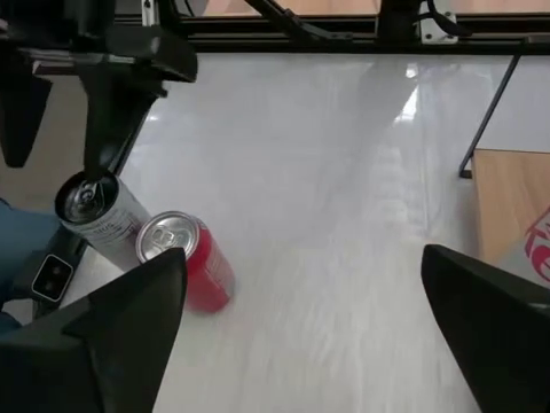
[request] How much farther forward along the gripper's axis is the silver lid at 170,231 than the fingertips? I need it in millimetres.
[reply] 183
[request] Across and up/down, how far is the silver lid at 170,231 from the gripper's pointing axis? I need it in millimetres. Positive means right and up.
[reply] [-92, -71]
